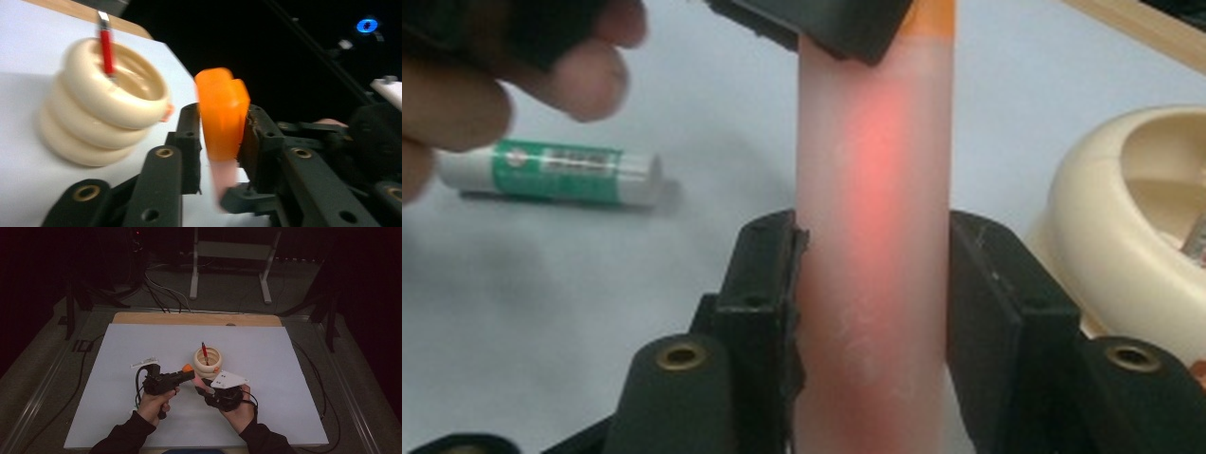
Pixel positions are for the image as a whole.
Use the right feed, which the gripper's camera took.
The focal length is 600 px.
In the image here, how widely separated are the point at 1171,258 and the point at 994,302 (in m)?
0.096

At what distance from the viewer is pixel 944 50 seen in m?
0.089

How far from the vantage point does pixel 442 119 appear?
0.426 feet

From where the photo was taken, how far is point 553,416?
212 millimetres

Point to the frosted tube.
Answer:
[871, 302]

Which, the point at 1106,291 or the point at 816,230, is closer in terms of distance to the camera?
the point at 816,230

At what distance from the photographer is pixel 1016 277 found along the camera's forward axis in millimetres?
77

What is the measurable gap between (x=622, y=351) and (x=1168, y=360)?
0.200 metres

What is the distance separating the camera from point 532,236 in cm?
26.6

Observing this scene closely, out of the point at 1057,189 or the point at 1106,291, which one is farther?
the point at 1057,189

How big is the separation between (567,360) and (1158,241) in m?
0.202

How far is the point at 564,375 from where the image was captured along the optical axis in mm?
223

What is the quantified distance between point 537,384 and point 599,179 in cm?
9.2

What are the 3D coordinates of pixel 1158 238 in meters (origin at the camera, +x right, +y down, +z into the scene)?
(0.090, 0.003, 0.148)

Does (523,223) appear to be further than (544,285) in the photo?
Yes

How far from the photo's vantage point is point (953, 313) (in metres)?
0.088

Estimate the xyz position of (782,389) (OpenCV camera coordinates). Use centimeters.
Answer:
(-0.3, 2.1, 7.5)

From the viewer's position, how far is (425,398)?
215 mm
